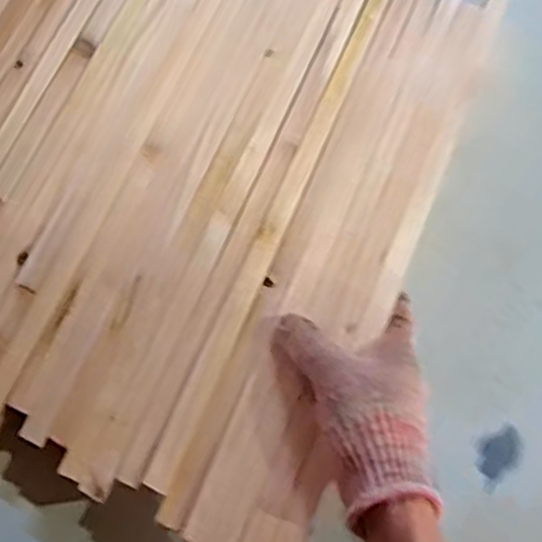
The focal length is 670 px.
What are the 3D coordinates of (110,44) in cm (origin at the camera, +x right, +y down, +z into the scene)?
(-13.3, -18.9, 52.9)

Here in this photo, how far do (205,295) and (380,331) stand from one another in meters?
0.127

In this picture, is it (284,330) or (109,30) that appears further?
(109,30)

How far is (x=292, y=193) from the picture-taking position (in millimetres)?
517

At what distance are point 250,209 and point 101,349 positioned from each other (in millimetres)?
151

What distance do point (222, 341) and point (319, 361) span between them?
0.241 ft

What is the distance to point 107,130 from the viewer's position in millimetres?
516

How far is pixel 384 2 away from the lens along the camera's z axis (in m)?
0.564

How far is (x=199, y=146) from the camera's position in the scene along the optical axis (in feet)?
1.711

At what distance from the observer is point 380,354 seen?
481mm

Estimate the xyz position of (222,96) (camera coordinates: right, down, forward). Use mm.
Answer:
(-40, -142, 532)

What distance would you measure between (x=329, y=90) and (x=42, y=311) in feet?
0.932

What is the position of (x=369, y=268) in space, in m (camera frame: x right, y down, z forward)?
(0.071, -0.003, 0.505)

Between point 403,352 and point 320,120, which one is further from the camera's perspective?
point 320,120

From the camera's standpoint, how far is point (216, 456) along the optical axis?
466 mm

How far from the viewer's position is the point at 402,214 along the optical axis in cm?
51.6

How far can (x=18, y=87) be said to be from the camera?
1.696ft

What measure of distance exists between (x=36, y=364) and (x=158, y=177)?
164 mm

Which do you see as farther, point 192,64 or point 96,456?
point 192,64

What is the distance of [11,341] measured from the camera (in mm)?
478
